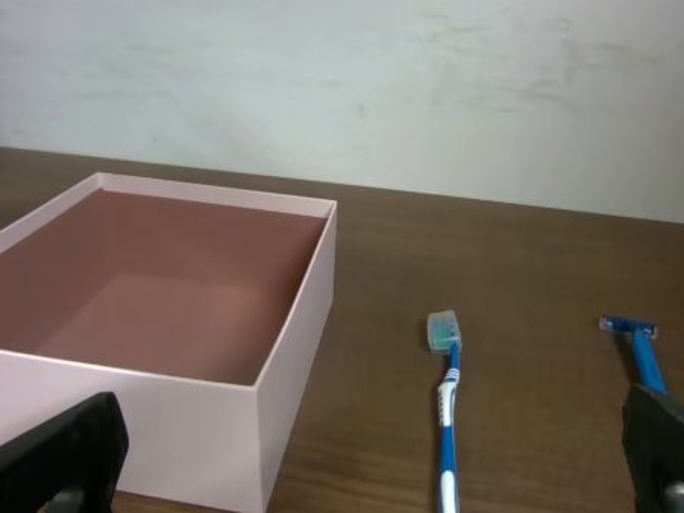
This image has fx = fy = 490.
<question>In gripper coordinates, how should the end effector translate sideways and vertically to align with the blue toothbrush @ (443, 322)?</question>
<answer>6.2 centimetres to the right; 14.2 centimetres down</answer>
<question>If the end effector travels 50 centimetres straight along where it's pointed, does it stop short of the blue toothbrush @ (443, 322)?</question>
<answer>No</answer>
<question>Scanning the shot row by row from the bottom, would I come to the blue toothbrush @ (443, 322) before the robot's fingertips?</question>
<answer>No</answer>
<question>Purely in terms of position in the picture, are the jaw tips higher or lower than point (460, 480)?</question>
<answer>Higher</answer>
